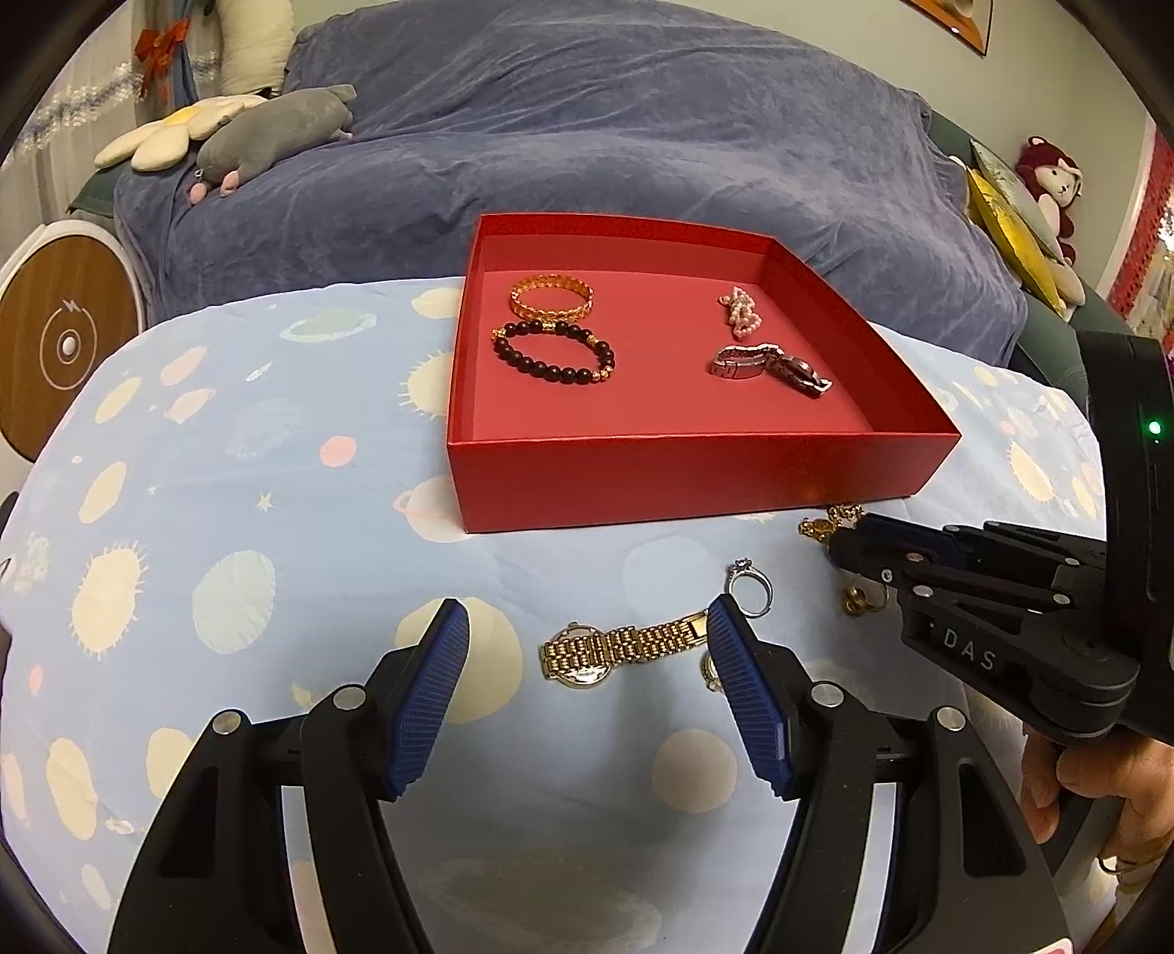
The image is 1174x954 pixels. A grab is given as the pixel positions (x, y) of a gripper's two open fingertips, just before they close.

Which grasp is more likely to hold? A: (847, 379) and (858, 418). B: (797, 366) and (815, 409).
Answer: B

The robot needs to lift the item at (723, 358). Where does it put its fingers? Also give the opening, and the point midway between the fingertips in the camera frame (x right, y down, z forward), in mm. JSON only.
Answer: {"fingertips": [[725, 338], [761, 396]], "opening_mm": 58, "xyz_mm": [94, -79, 261]}

